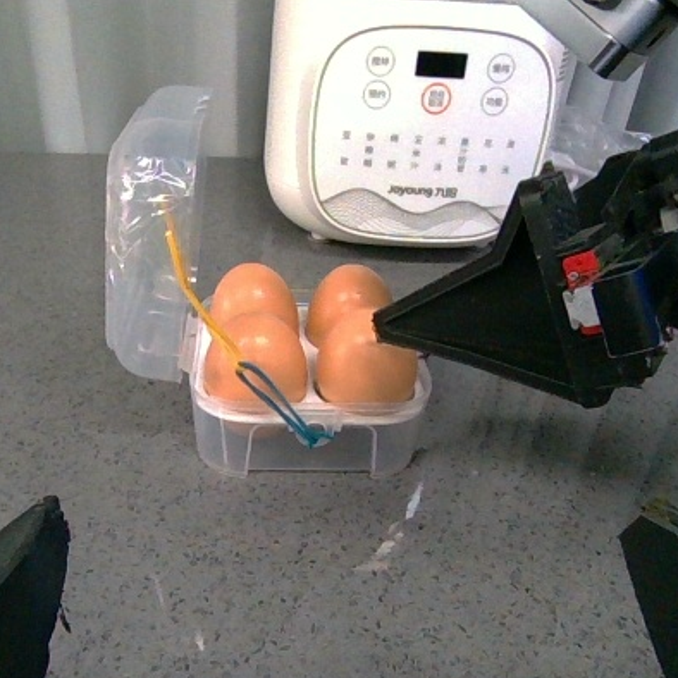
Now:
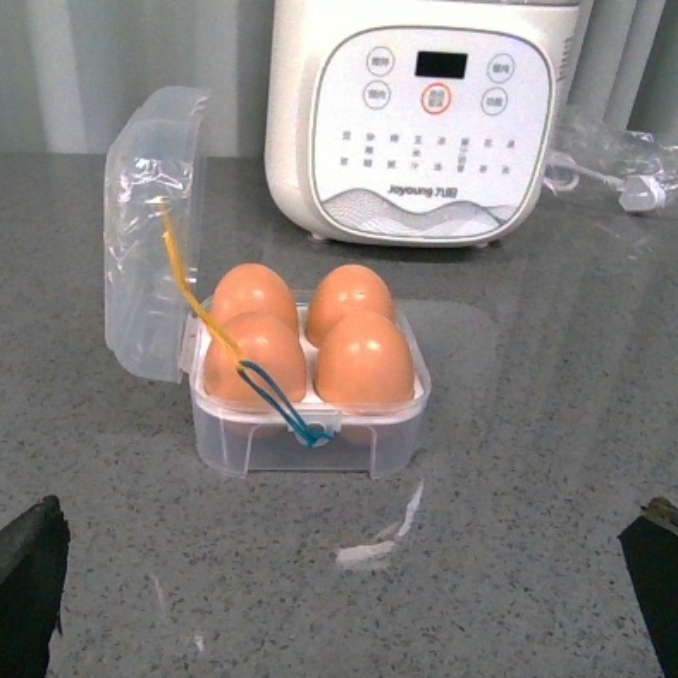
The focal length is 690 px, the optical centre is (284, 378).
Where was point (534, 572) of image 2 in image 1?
[535, 572]
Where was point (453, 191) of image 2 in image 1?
[453, 191]
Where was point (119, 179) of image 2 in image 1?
[122, 178]
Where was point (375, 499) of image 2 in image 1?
[376, 500]
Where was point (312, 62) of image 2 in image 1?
[312, 62]
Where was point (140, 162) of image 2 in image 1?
[143, 161]
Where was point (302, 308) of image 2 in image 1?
[302, 308]
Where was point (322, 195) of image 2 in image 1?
[322, 195]
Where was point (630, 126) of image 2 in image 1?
[629, 127]
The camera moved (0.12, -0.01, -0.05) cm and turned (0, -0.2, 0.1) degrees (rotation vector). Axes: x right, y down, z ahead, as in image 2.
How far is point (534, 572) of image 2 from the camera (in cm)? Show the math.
Match in image 1: (535, 572)
Lens distortion: small
Without the rotation = (535, 572) rotated by (0, 0.2, -0.1) degrees = (538, 572)
Shift in x = 538 − 534 = 4 px, too small to triangulate
Depth ≈ 25.2 cm
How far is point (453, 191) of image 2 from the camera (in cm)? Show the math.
Match in image 1: (453, 191)
Lens distortion: small
Without the rotation = (453, 191) rotated by (0, 0.2, -0.1) degrees = (455, 191)
Shift in x = 455 − 453 = 2 px, too small to triangulate
Depth ≈ 45.5 cm
